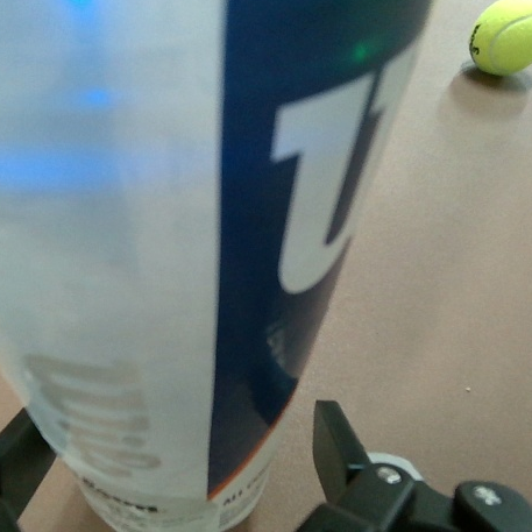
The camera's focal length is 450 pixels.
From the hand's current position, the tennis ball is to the right.
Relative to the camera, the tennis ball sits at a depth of forty centimetres.
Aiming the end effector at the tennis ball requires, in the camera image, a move up.
